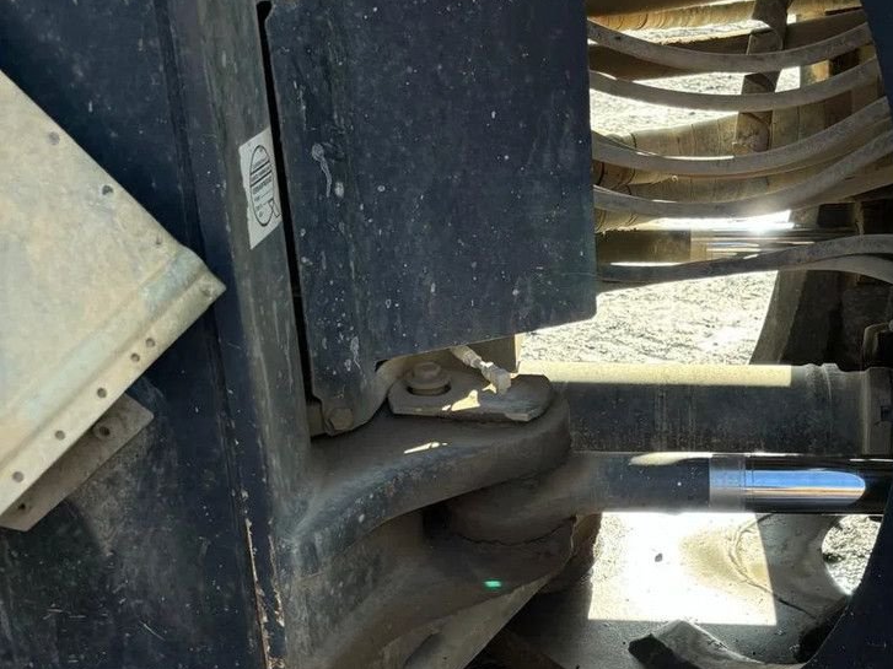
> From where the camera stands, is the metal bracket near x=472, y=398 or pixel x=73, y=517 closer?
Pixel x=73, y=517.
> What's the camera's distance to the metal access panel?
1.52 metres.
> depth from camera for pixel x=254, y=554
1.45 metres.
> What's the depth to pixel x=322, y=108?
1.46 metres.
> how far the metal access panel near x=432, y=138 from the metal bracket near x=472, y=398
0.25 metres.
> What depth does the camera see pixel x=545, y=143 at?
1.57 metres.
